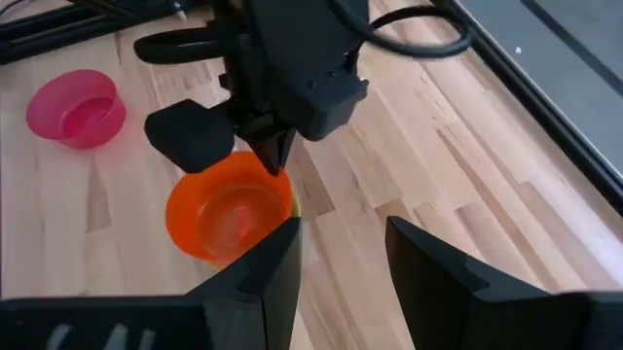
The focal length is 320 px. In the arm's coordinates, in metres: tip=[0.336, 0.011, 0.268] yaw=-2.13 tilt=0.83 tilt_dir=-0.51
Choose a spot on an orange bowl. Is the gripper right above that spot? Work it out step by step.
Orange bowl: pixel (230, 200)
Going straight down, the gripper lands at: (340, 303)
Error right in the image ≈ -0.125 m
Error up in the image ≈ 0.107 m
Image right, in the arm's axes = (cos(yaw), sin(yaw)) = (cos(-2.13), sin(-2.13)) = (-0.531, -0.848)
Image up, in the arm's axes = (-sin(yaw), cos(yaw)) = (0.848, -0.531)
Move = error right × image right + error up × image up = -0.125 × (-0.531, -0.848) + 0.107 × (0.848, -0.531) = (0.157, 0.049) m
Target = tip + move = (0.336, 0.011) + (0.157, 0.049) = (0.493, 0.060) m
Length of the move = √(0.157² + 0.049²) = 0.164 m
Lined up (within 0.02 m)? 0.164 ≥ 0.02, so no
